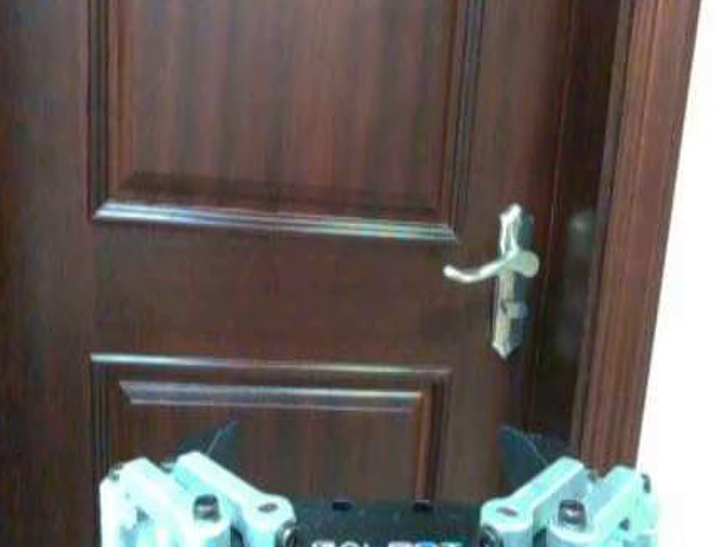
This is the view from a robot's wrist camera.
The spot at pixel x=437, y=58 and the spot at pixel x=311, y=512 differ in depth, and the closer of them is the spot at pixel x=311, y=512.
